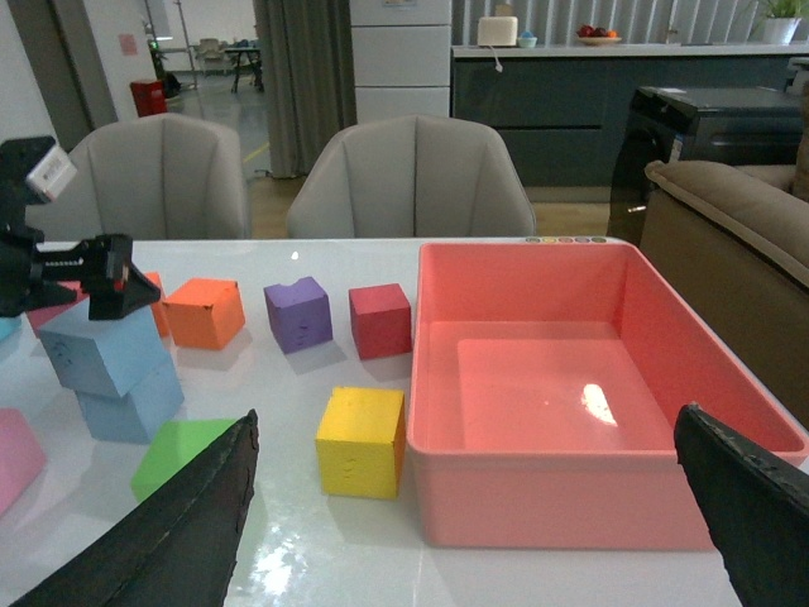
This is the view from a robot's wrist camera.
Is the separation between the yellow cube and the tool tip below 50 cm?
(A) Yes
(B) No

A

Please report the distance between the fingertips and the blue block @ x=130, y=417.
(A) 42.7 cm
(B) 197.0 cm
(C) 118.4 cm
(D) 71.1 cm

A

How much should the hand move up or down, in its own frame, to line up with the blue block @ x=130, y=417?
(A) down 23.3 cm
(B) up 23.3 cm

A

